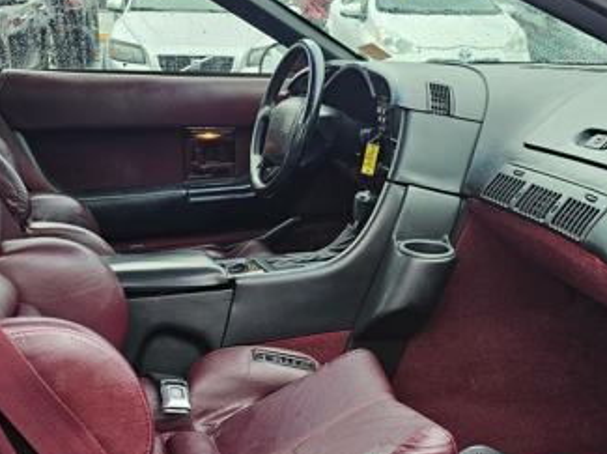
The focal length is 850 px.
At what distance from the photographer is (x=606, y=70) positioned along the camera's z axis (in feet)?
7.55

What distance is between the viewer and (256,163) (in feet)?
9.73

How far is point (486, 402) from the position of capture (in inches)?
85.9

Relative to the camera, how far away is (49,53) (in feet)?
12.0

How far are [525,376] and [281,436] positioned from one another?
0.74 meters

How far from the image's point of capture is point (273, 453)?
1.69m

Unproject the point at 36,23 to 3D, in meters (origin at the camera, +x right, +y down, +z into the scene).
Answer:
(-1.11, -0.85, 3.57)

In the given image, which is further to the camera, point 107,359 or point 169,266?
point 169,266

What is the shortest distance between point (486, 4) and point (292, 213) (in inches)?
42.6

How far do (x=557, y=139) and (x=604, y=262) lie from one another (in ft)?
1.65

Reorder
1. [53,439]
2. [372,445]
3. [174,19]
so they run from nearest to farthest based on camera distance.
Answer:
[53,439]
[372,445]
[174,19]

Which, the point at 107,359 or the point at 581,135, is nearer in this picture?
the point at 107,359

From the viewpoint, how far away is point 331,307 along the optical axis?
2.25 m

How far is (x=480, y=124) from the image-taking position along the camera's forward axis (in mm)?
2368

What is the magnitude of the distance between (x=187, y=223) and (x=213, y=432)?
1568 mm

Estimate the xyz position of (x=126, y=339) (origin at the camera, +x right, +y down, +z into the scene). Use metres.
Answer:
(-0.43, 0.27, 2.10)

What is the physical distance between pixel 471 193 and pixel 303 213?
0.83 metres

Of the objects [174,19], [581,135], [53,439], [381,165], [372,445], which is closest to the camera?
[53,439]

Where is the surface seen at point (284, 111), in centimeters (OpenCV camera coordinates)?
(-6, -38, 282)

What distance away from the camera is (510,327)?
2.21 m

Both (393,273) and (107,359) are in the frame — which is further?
(393,273)

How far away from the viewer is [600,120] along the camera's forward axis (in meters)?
2.04

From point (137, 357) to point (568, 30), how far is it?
1.55 meters
